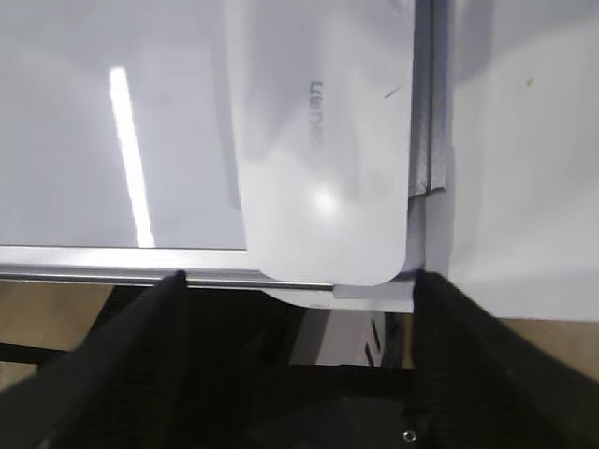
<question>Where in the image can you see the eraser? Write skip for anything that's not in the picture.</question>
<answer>(323, 140)</answer>
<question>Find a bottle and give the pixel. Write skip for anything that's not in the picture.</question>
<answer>skip</answer>
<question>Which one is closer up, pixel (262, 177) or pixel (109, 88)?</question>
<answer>Pixel (262, 177).</answer>
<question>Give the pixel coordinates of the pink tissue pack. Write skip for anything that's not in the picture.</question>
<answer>skip</answer>
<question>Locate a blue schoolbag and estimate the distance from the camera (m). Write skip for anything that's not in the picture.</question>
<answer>skip</answer>
